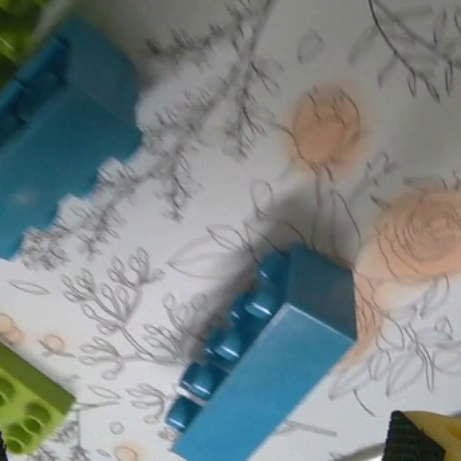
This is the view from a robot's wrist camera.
Which sits closer to the frame's left border: the light blue brick at (272, 359) or the larger blue brick at (31, 165)? -> the larger blue brick
In photo terms, if a rope tied to the larger blue brick at (31, 165) is pulled rightwards, does the larger blue brick at (31, 165) move toward the centre or away from the centre? -> toward the centre
